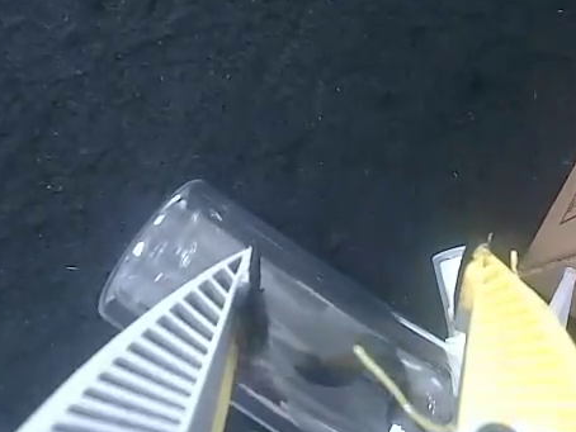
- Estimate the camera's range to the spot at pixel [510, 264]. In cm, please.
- about 18.0 centimeters
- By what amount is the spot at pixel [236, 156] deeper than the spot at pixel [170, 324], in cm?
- about 8.4 centimeters
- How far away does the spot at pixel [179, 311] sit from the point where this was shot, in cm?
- about 10.2 centimeters
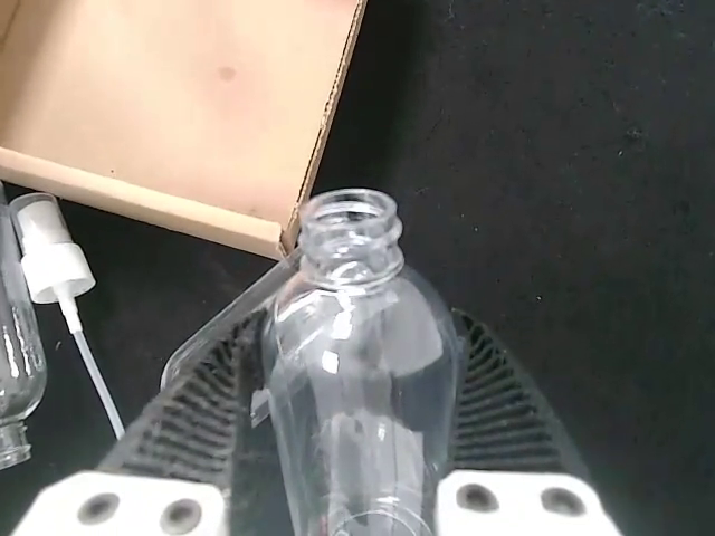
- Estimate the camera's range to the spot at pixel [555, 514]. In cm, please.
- about 7.6 centimeters
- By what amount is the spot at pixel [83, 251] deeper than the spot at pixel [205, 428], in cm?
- about 12.0 centimeters
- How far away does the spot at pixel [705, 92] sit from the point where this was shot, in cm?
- about 23.1 centimeters
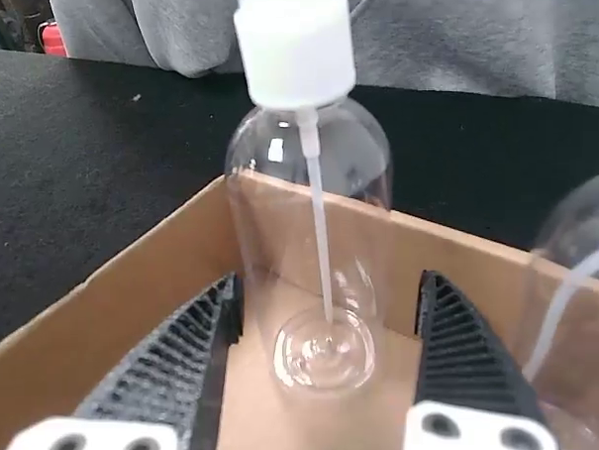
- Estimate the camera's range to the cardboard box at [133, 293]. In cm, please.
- about 14.6 centimeters
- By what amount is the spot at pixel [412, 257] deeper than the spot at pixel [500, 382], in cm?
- about 5.3 centimeters
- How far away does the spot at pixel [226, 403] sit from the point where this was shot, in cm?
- about 16.1 centimeters
